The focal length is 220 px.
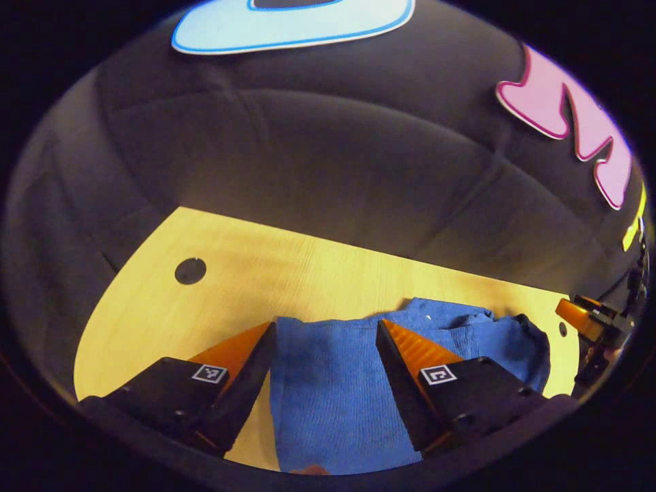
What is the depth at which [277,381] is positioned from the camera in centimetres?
20.8

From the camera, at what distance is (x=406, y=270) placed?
1.162 feet

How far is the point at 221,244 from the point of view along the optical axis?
1.174ft

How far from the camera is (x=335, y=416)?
181mm

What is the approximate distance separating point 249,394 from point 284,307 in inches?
8.76

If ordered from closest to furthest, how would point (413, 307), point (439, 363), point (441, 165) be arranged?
1. point (439, 363)
2. point (441, 165)
3. point (413, 307)

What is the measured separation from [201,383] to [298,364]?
0.193 metres

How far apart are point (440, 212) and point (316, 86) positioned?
22.3 centimetres

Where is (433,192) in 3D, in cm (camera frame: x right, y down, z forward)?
(12.5, -7.3, 23.2)

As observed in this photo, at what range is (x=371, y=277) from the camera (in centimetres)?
34.2

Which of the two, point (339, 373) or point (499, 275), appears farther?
point (499, 275)

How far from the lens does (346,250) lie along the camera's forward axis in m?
0.371

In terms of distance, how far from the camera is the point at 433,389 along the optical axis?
0.200 ft

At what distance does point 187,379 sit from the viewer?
0.199ft

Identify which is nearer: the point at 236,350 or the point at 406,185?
the point at 236,350

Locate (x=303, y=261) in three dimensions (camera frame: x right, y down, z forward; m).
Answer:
(-0.041, 0.028, 0.354)

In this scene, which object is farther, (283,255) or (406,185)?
(283,255)

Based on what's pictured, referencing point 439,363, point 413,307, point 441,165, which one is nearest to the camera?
point 439,363

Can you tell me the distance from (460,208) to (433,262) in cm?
15.4

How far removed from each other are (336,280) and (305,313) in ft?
0.249

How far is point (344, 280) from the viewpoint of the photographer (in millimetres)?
336

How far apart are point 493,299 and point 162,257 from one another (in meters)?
0.671

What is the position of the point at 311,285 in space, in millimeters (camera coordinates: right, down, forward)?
(-26, 68, 328)
